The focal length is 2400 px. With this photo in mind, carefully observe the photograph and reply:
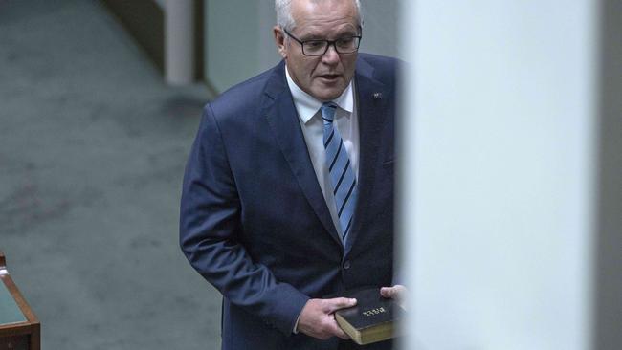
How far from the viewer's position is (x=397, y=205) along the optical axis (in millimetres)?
5209

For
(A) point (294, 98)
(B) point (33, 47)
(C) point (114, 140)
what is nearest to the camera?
(A) point (294, 98)

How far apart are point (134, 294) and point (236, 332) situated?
4.85 metres

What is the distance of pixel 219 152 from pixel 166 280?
213 inches

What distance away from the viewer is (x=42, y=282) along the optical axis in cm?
1042

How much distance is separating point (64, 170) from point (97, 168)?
17cm

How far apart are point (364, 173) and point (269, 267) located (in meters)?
0.33

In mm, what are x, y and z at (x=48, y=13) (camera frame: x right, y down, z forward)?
(-1809, -1110, 16523)

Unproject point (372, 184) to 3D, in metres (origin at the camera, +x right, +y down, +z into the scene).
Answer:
(0.13, 0.02, 5.23)

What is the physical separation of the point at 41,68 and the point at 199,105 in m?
1.40

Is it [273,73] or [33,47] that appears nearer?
[273,73]

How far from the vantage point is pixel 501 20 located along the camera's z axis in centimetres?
156

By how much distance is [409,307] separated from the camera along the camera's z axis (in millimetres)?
1868

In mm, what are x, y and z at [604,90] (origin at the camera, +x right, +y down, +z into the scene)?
(172, -50, 1409)

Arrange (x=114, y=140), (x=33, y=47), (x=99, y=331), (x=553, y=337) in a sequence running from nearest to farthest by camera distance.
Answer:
(x=553, y=337) < (x=99, y=331) < (x=114, y=140) < (x=33, y=47)

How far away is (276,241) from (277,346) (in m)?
0.33

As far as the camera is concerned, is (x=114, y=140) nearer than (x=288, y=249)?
No

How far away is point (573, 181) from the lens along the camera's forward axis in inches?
57.0

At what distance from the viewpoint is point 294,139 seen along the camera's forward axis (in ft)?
17.0

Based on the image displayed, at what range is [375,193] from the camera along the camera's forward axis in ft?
17.2

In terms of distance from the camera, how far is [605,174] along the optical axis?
1.43 metres

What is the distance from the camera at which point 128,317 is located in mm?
10041

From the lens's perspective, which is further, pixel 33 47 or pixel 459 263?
pixel 33 47
